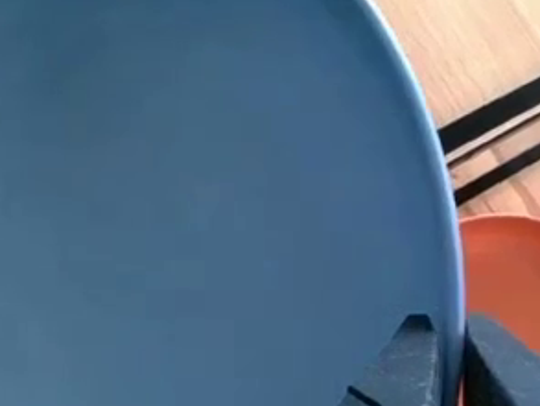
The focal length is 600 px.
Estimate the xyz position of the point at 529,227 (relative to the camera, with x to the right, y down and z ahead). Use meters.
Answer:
(0.172, 0.016, 0.374)

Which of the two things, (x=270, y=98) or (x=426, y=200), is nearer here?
(x=426, y=200)

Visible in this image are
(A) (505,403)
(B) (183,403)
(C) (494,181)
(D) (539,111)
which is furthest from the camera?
(C) (494,181)

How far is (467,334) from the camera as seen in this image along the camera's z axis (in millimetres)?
91

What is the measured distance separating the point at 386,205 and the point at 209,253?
5.0 centimetres

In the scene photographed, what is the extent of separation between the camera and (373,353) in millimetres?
117

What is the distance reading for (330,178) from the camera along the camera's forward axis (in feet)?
0.401

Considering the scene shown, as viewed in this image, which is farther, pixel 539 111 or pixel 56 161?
pixel 539 111

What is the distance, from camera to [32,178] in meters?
0.174

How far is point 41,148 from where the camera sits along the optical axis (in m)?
0.173

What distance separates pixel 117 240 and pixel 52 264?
22 mm

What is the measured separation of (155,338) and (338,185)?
6.5cm

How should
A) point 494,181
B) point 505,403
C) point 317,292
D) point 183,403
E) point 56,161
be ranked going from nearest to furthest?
point 505,403, point 317,292, point 183,403, point 56,161, point 494,181

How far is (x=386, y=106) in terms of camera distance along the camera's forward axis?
0.366 feet

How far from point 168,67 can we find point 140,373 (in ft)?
0.246

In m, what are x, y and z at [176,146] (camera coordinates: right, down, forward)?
(-0.021, -0.013, 0.151)

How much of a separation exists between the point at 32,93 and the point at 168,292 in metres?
0.065

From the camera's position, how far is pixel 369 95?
11.4cm

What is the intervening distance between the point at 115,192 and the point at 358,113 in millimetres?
73

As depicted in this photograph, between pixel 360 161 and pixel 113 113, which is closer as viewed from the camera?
pixel 360 161

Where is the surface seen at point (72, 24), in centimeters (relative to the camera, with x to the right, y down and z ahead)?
(-4.8, -4.4, 16.4)

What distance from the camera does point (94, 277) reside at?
0.542 ft

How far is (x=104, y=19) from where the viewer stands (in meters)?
0.160
